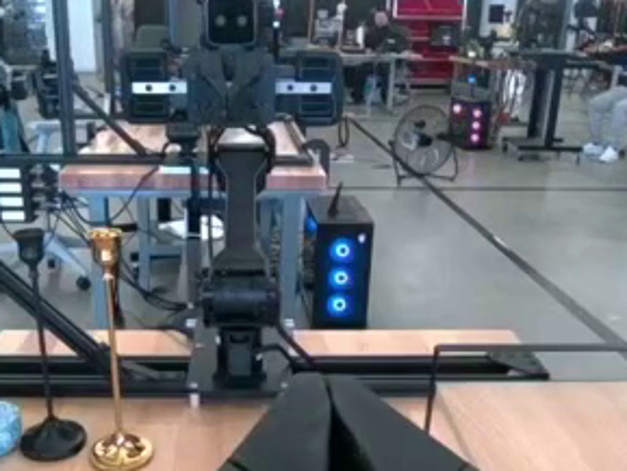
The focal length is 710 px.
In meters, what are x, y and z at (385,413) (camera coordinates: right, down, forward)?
(0.009, 0.023, 0.089)

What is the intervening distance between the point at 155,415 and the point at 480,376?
0.400m

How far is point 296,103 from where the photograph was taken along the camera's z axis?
25.31 inches

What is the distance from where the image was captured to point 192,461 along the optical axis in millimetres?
705

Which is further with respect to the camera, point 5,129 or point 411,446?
point 5,129

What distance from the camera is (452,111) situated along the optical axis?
17.626 feet

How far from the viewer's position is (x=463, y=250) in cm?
405.8

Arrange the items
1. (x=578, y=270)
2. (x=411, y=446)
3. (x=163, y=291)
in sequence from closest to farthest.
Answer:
(x=411, y=446) → (x=163, y=291) → (x=578, y=270)

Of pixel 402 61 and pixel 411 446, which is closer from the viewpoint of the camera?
pixel 411 446

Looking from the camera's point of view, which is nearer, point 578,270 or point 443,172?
point 578,270

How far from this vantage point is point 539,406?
0.559 m

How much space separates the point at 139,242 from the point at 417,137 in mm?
2948

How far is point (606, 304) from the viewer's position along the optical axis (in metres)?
3.402

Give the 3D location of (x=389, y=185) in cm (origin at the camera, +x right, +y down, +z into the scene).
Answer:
(53.5, -35.1, 515.1)

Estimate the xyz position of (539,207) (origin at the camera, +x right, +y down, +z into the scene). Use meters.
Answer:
(1.559, -0.187, 5.038)

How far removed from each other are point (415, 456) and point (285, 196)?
6.940ft

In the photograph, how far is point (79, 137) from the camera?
2.447 meters

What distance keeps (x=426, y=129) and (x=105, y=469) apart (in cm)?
489.5

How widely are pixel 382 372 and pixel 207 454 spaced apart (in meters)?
0.264

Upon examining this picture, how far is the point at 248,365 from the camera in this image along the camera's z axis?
0.826 m

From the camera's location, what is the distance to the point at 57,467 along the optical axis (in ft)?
2.230

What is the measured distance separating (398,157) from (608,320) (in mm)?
2366

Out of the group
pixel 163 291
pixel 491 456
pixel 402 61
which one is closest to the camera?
pixel 491 456
